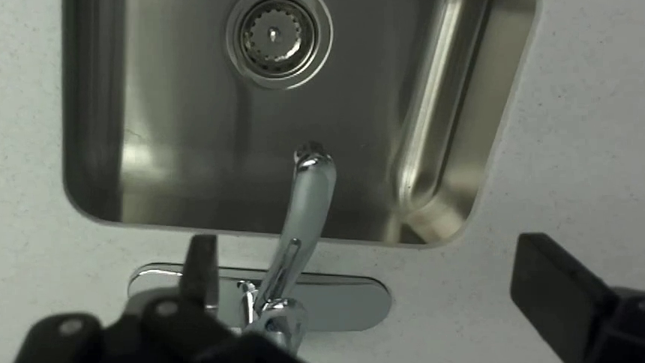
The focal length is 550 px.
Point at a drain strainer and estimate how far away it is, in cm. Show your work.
Location: (280, 24)
Endpoints: (226, 34), (331, 34)
Span in pixels = 331 − 226 = 105 px
True span ≈ 11.5 cm
Depth = focal length × true span / span in pixels = 550 × 11.5 / 105 = 60.2 cm
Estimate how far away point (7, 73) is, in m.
0.439
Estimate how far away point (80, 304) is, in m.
0.531
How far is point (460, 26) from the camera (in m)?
0.575
